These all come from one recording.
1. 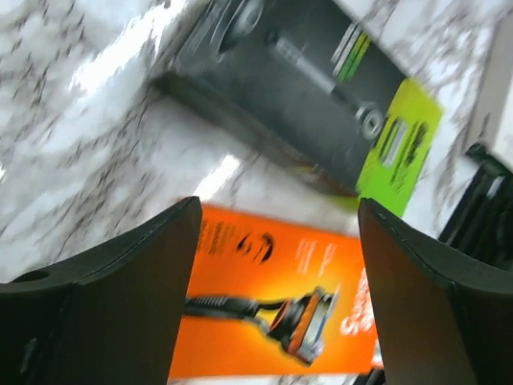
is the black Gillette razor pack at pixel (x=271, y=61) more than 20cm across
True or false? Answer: false
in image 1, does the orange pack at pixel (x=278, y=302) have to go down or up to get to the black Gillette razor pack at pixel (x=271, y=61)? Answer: up
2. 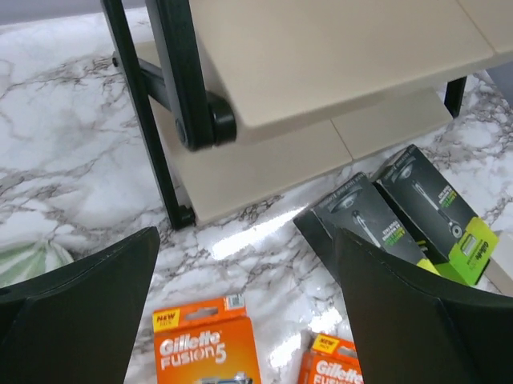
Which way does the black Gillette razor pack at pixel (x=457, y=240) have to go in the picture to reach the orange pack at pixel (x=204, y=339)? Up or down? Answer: down
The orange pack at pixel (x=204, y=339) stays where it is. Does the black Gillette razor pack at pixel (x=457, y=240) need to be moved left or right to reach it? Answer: left
